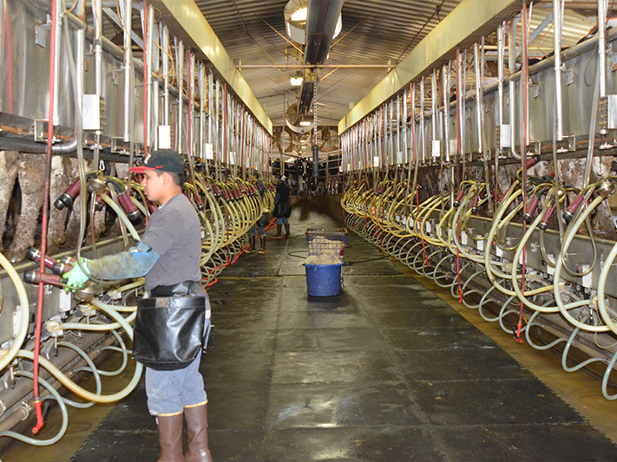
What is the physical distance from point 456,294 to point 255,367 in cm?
373

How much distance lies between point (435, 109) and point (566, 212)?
12.5ft

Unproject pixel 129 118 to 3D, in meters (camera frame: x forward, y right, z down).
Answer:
(4.43, -1.39, -0.88)

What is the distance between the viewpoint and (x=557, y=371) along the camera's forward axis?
4.26m

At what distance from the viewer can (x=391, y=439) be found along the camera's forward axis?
3173 mm

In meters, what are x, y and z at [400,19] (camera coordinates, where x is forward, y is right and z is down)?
(8.85, 1.44, -3.32)

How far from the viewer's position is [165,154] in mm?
2850

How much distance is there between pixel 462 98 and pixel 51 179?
4.27 m

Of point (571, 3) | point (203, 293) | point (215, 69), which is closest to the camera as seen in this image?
point (203, 293)

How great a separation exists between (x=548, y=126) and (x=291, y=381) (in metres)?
2.88

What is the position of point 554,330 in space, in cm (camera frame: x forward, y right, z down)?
(490, 215, 87)

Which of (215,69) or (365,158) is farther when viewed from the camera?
(365,158)

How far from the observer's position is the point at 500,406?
3.62 m

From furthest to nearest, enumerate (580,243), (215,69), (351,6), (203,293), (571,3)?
(351,6)
(215,69)
(571,3)
(580,243)
(203,293)

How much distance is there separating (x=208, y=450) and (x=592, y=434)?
213 cm

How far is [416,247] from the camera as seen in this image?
10696 mm

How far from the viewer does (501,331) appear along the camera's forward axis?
215 inches

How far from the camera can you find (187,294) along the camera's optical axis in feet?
9.26

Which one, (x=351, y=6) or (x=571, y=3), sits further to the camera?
(x=351, y=6)

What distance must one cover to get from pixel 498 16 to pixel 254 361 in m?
3.58

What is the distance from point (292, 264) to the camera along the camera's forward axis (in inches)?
397

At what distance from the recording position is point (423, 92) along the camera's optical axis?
26.0 feet

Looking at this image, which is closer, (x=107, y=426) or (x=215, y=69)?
(x=107, y=426)
